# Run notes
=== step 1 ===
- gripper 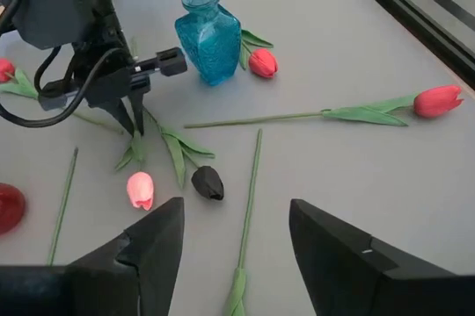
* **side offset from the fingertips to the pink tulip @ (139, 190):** left 9.8 centimetres
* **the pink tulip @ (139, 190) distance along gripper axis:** 20.9 centimetres
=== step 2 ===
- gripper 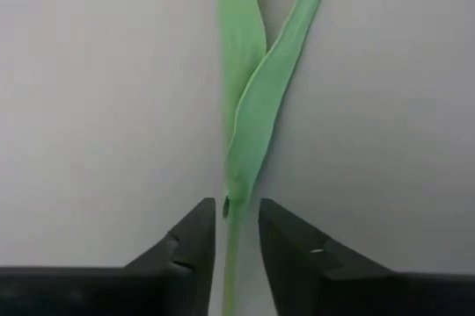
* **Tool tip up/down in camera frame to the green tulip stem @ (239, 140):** up
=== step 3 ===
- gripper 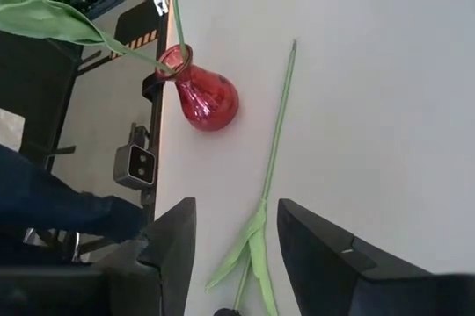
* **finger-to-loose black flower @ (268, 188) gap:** 19.1 centimetres
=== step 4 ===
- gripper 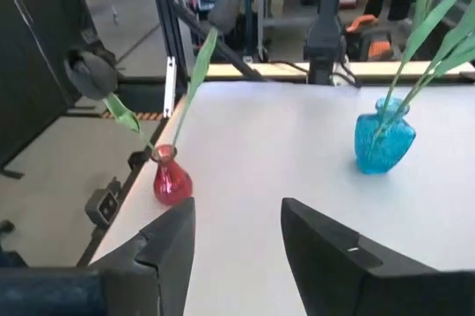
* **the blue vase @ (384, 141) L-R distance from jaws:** right 26.0 centimetres
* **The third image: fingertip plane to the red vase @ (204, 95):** 22.3 centimetres
